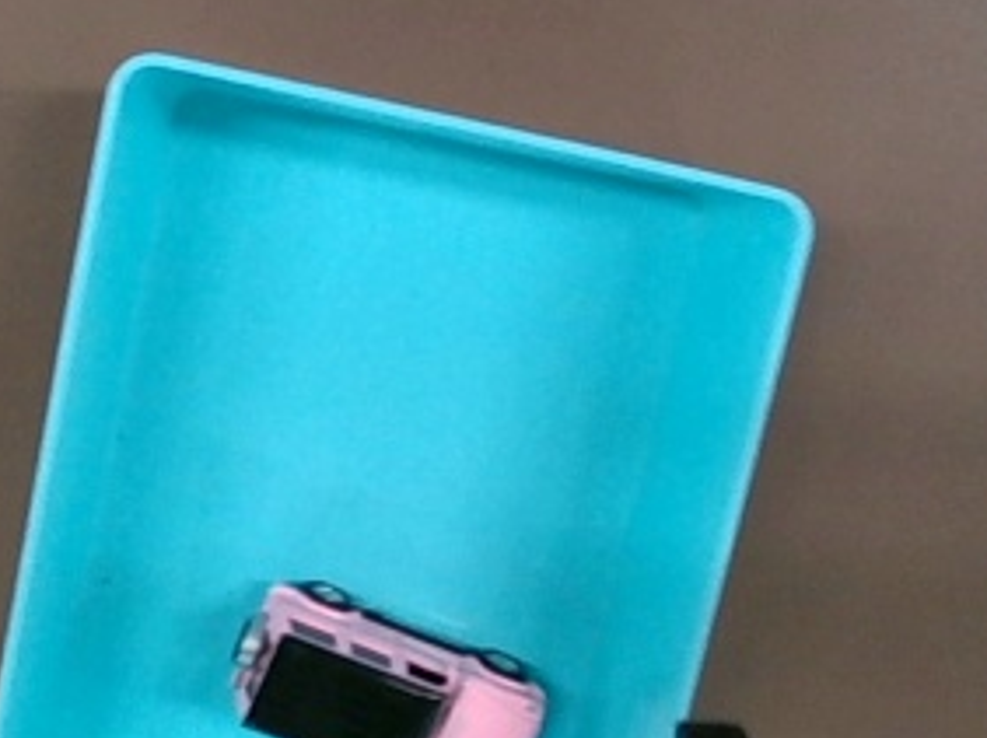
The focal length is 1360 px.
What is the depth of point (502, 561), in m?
0.535
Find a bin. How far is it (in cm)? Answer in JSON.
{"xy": [404, 358], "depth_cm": 52.4}
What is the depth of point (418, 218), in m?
0.518
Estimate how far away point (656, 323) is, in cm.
52.5
